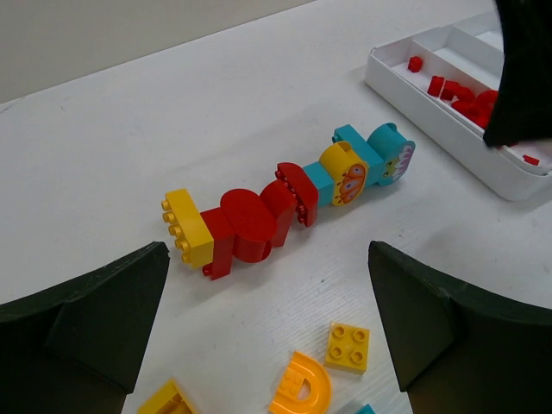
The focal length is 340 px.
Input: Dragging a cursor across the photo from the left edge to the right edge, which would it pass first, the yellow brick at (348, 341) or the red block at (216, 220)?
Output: The red block
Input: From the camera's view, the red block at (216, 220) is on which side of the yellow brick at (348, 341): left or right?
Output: Left
